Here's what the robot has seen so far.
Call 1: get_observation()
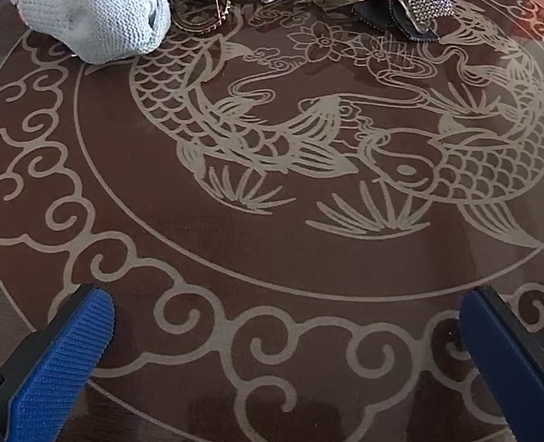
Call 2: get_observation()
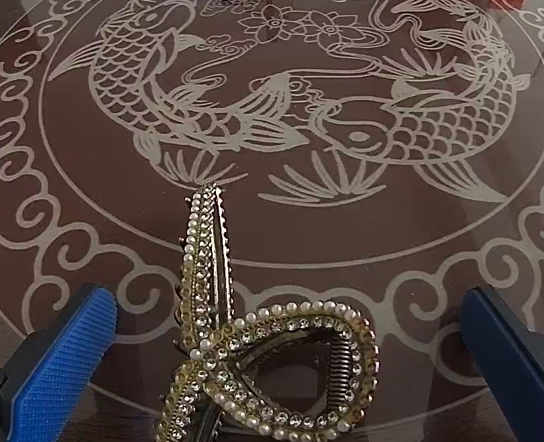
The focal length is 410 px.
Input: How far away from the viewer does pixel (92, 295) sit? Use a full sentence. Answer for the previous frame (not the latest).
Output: From the look of it, pixel (92, 295) is 4.2 in from the camera.
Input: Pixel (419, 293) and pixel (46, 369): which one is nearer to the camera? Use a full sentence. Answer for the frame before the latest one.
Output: Between pixel (46, 369) and pixel (419, 293), the nearer to the camera turns out to be pixel (46, 369).
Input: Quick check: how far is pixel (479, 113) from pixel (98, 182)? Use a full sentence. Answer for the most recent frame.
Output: The straight-line distance between pixel (479, 113) and pixel (98, 182) is 6.2 in.
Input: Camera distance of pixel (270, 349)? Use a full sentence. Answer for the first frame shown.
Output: The camera depth at pixel (270, 349) is 4.6 in.
